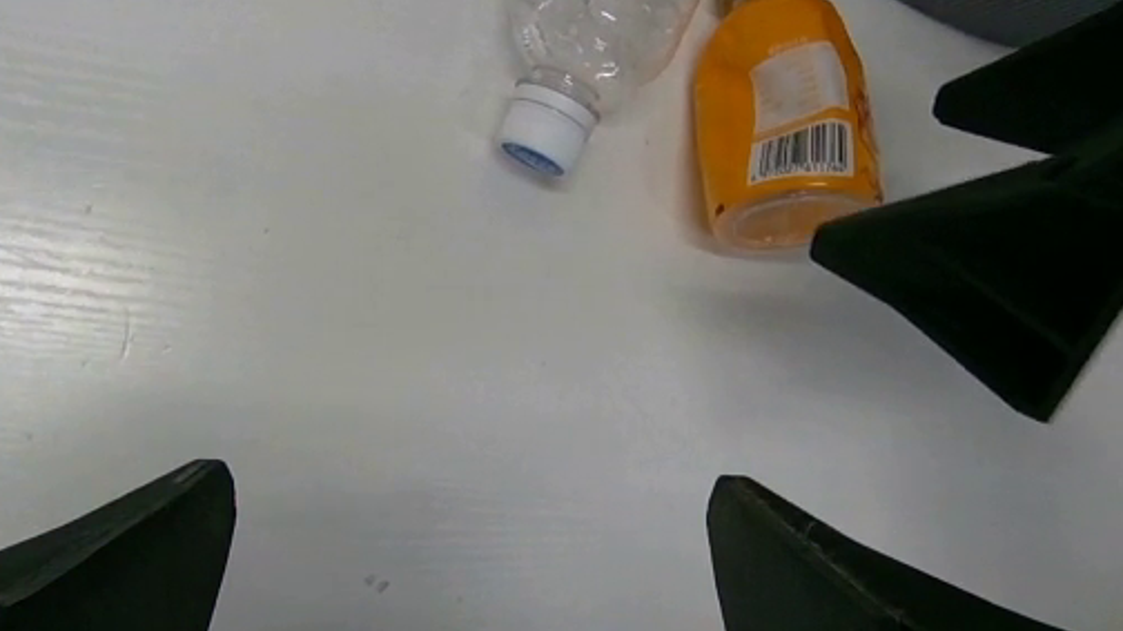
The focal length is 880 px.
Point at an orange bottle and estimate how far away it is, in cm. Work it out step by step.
Location: (780, 90)
Endpoints: (695, 100), (863, 76)
Size in the image = √((863 − 695)² + (100 − 76)²) = 170 px
Real size ≈ 6.1 cm
Distance from the camera = focal length × real size ÷ size in the image = 880 × 6.1 ÷ 170 = 31.6 cm
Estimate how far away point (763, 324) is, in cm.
37.5
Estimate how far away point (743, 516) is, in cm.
12.9
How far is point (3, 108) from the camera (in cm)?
25.7
